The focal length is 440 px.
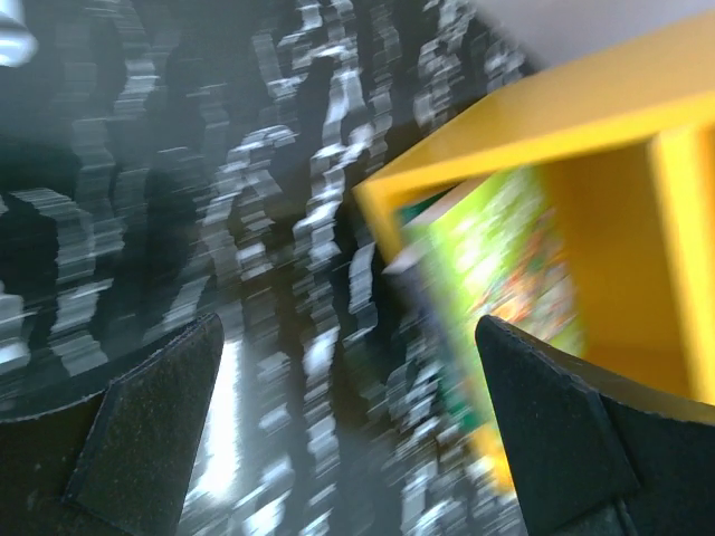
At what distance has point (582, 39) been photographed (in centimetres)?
49.2

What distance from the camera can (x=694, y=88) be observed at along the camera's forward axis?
0.19 metres

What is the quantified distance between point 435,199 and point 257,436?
0.20 metres

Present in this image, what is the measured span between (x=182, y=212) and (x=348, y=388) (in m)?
0.17

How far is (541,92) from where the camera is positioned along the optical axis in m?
0.34

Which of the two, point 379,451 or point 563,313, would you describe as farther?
point 563,313

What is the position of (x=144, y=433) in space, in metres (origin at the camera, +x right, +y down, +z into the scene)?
(-0.047, 0.036, 0.095)

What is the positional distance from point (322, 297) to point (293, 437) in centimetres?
9.4

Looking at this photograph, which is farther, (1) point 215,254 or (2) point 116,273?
(1) point 215,254

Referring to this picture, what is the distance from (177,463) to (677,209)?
0.23 metres

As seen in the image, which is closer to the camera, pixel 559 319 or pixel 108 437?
pixel 108 437

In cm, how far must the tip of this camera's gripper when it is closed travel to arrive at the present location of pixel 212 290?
12.9

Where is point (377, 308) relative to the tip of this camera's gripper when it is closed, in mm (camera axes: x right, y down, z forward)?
(16, 9, 190)

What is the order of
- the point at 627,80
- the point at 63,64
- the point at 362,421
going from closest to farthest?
the point at 63,64 → the point at 627,80 → the point at 362,421

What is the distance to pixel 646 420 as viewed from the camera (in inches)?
2.65

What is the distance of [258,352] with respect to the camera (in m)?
0.27

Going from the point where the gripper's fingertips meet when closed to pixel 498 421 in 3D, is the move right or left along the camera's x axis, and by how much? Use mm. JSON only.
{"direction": "right", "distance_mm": 45}

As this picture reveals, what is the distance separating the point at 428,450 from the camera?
0.38 meters

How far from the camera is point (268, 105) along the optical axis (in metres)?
0.28

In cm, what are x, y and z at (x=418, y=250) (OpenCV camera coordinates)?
(3.8, -1.4, 28.1)

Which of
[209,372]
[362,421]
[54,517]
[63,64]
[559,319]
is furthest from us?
[559,319]

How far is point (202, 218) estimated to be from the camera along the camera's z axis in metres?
0.25

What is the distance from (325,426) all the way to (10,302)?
19.5 cm

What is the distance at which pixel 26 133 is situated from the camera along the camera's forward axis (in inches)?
7.56

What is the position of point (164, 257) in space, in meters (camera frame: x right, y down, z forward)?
(-0.104, -0.008, 0.232)

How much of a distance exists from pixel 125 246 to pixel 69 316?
0.137 feet

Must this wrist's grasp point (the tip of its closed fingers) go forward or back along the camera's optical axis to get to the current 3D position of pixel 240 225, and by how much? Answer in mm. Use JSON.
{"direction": "forward", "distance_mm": 113}
